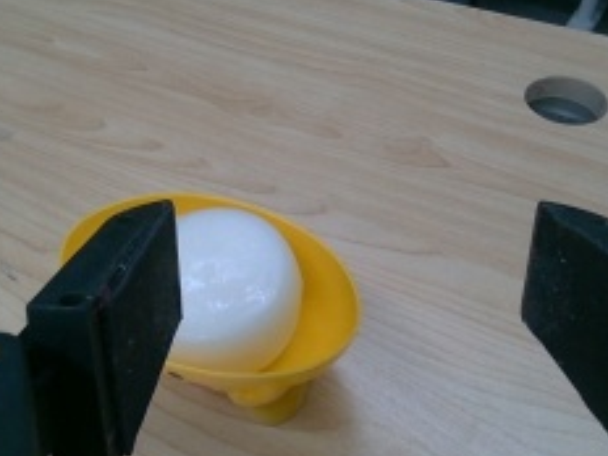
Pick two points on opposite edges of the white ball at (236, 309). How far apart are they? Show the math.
Physical size: about 6.2 cm
Edges: (233, 371), (242, 211)
Apparent size = sqrt((242 - 233)^2 + (371 - 211)^2) = 160 px
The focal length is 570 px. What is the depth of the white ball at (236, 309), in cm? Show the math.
Distance = focal length * physical size / apparent size = 570 * 6.2 / 160 = 22.1 cm
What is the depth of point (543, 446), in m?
0.222
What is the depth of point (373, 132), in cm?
35.1
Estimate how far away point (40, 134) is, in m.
0.373
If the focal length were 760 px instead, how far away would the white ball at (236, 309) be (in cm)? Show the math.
Distance = focal length * physical size / apparent size = 760 * 6.2 / 160 = 29.4 cm
